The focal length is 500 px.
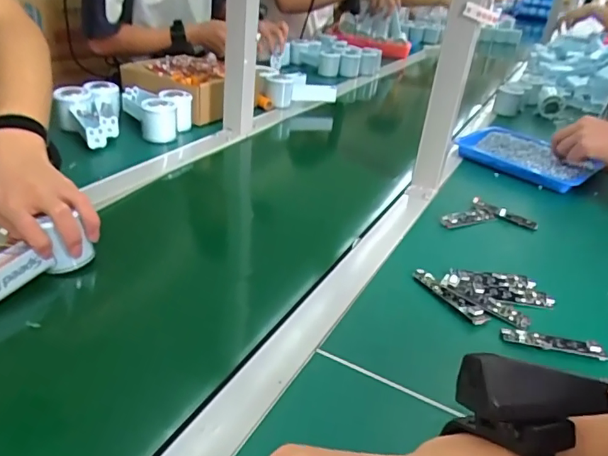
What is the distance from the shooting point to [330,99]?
3.513 ft

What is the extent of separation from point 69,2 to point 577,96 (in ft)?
4.395

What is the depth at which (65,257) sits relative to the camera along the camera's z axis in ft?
1.650

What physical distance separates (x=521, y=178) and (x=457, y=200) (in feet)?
0.542

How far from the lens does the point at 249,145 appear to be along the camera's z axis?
903 millimetres

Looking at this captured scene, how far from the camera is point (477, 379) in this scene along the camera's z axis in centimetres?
24.4

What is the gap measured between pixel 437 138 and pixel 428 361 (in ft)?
2.459

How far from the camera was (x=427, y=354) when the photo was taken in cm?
45.1

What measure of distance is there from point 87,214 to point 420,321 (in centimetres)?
34.8

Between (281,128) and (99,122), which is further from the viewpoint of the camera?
(281,128)

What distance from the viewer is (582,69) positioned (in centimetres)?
152.0

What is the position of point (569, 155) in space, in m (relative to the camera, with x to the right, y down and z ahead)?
(0.432, -0.117, 0.812)

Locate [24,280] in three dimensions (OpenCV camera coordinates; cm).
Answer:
(-26.3, 4.9, 46.8)

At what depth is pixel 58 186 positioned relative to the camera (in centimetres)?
50.7

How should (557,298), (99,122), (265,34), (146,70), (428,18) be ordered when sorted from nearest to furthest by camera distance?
(557,298), (99,122), (146,70), (265,34), (428,18)

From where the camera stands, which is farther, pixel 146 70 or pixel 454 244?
pixel 146 70

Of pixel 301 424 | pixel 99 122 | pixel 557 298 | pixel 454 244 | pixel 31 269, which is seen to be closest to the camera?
pixel 301 424

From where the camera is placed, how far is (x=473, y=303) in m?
0.507

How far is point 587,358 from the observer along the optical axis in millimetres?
452

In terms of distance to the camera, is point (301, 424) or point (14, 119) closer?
point (301, 424)

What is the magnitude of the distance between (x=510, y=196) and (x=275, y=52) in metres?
0.789

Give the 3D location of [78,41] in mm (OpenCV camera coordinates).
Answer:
(-587, -485, 1301)

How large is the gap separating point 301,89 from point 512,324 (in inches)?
28.09
